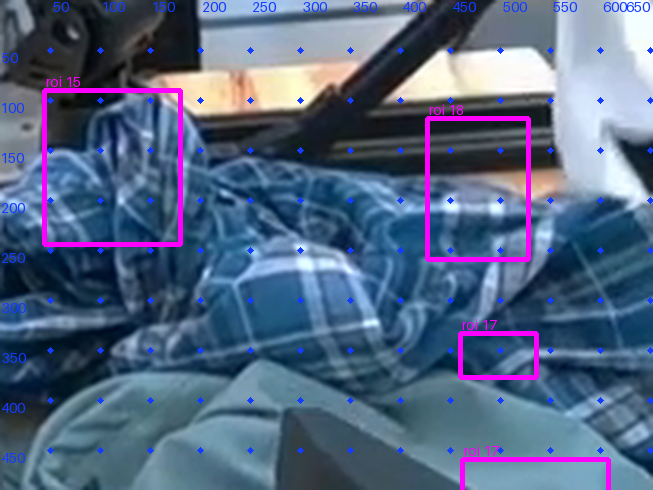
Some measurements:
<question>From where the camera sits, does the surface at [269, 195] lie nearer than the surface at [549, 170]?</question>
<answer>yes</answer>
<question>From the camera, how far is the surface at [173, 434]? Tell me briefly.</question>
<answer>Approximately 37.8 centimeters.</answer>
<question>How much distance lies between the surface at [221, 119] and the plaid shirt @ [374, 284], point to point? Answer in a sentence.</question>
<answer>I'd say 35.7 centimeters.</answer>
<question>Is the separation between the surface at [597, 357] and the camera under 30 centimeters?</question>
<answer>no</answer>
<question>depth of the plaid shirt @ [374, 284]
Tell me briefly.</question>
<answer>Depth: 42.4 centimeters.</answer>
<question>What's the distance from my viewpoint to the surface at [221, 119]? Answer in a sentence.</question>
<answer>Its depth is about 75.2 centimeters.</answer>
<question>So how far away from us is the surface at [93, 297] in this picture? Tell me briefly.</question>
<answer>Somewhere near 47.3 centimeters.</answer>
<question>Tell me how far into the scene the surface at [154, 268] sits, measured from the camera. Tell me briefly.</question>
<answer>About 46.7 centimeters.</answer>
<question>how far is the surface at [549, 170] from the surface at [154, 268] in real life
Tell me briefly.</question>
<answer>Around 35.7 centimeters, point to point.</answer>
